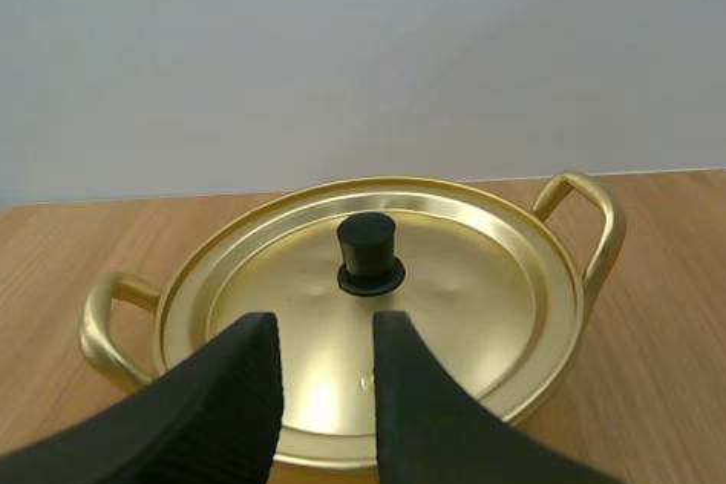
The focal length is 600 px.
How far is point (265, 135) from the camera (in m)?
0.427
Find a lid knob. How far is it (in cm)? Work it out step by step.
Location: (371, 271)
Edge pixels: (371, 213), (371, 296)
Apparent size = 296 - 213 = 83 px
Actual size: about 3.1 cm
Distance = focal length * actual size / apparent size = 600 * 3.1 / 83 = 22.4 cm
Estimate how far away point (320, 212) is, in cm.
29.3
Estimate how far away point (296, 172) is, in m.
0.442
